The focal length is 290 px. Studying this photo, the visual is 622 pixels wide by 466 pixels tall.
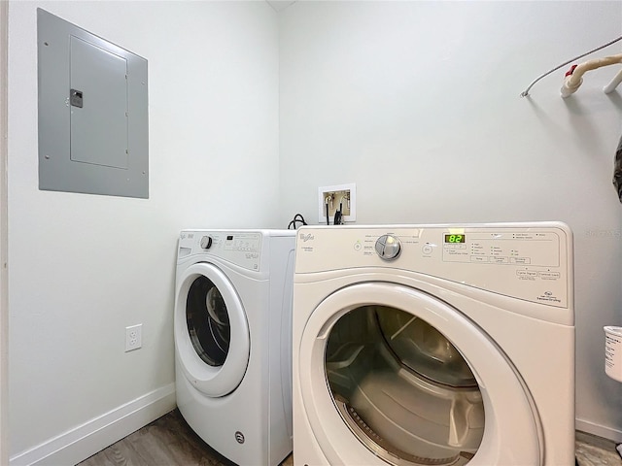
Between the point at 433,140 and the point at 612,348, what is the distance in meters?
1.02

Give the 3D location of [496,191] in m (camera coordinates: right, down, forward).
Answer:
(0.82, -0.18, 1.27)

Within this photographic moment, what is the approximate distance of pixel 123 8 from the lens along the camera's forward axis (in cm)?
120

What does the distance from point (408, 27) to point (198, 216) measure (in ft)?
4.76

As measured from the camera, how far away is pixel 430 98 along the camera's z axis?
1429mm

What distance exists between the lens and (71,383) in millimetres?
1058

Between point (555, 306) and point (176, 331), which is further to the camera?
point (176, 331)

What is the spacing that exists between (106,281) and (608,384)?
6.43 ft

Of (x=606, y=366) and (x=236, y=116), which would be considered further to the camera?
(x=236, y=116)

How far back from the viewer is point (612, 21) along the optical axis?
106 centimetres

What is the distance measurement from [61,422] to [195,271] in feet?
2.26

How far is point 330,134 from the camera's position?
174 centimetres

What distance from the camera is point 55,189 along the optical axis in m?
1.01

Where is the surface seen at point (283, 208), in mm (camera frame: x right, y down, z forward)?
(-189, -169, 1957)

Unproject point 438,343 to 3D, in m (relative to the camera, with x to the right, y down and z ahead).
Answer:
(0.38, 0.32, 0.84)

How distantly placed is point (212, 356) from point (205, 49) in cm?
153

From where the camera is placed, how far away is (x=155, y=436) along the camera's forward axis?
119cm

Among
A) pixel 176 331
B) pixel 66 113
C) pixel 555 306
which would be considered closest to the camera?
pixel 555 306

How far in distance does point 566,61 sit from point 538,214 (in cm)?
60

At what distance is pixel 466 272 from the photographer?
24.5 inches

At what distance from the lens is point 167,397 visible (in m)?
1.33

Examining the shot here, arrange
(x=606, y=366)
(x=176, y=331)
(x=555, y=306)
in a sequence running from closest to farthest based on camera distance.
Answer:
1. (x=555, y=306)
2. (x=606, y=366)
3. (x=176, y=331)

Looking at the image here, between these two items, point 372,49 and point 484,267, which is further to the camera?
point 372,49
